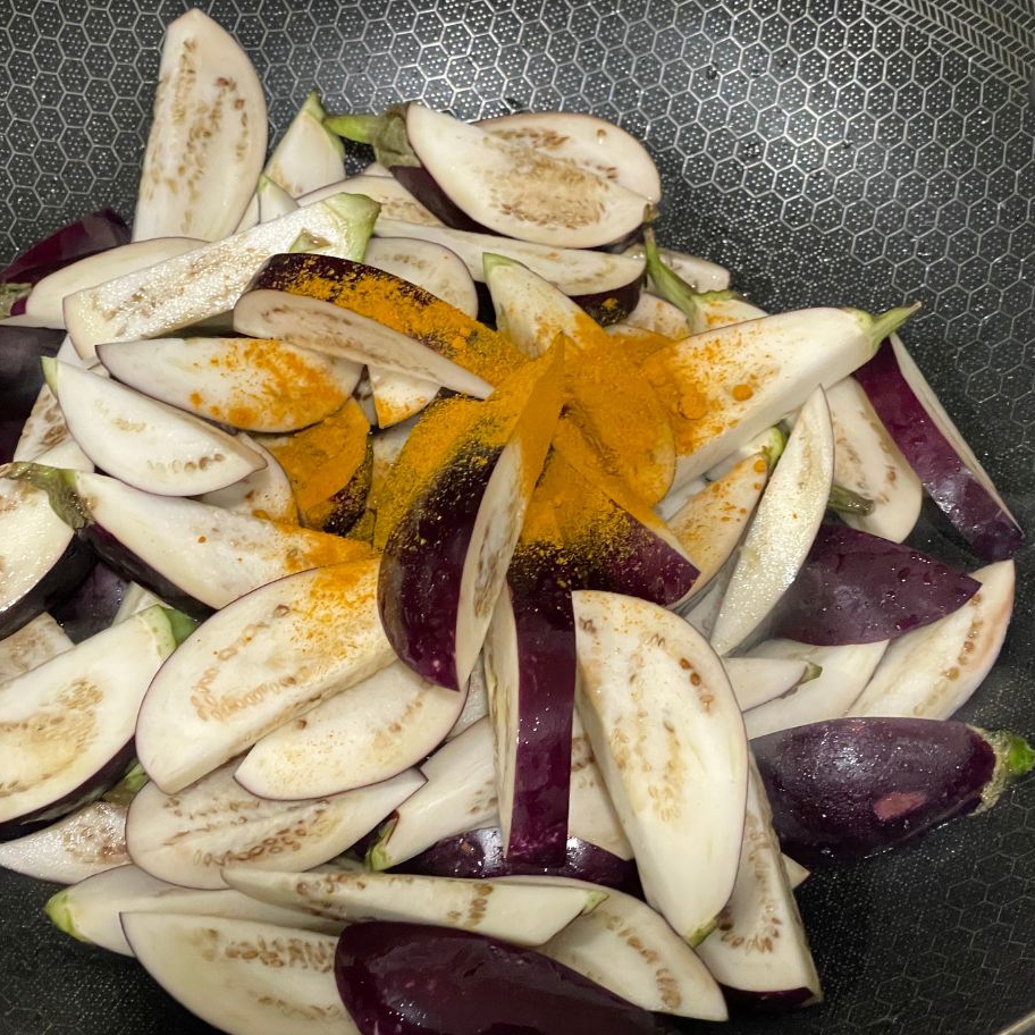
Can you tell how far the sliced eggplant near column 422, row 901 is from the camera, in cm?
about 32.6cm

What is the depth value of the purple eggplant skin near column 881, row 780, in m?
about 0.345m

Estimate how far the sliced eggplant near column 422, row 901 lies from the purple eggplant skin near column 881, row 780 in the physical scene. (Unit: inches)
about 4.4in

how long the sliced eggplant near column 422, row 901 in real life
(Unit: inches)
about 3.3in

